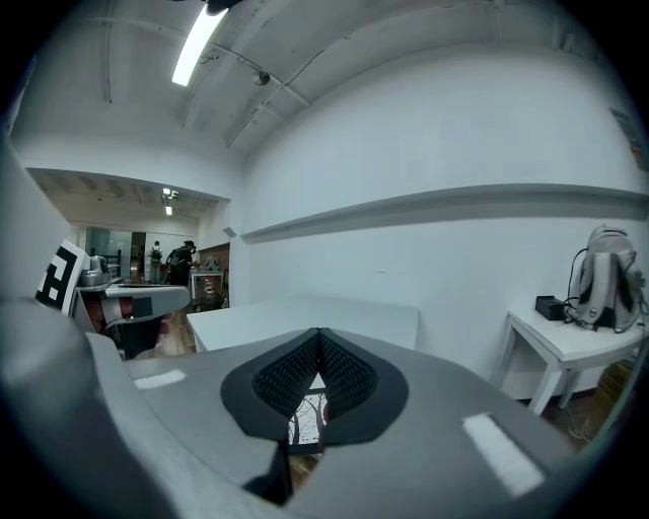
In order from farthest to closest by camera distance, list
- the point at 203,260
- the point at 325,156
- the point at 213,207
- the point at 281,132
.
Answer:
the point at 203,260 > the point at 213,207 > the point at 281,132 > the point at 325,156

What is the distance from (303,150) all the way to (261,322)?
1596 millimetres

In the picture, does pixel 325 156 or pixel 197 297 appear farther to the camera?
pixel 197 297

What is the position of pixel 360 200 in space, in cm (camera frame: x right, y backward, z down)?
(25.8, -101.6, -39.0)

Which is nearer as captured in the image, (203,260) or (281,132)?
(281,132)

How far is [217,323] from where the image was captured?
579 mm

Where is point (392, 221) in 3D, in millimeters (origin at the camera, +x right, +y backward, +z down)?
(481, -992, -239)

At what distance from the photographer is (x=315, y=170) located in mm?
1284

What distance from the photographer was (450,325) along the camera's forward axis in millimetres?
739

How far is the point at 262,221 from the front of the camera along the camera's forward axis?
184.1cm

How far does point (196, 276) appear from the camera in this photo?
114.01 inches

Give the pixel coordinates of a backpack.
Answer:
(607, 273)

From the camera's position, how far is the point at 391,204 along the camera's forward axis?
0.961 meters

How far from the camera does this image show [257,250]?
7.070 ft

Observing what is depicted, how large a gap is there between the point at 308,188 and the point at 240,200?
5.517ft

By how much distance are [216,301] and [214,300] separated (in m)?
0.074

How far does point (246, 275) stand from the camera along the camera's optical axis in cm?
239.5

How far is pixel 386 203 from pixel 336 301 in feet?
2.559
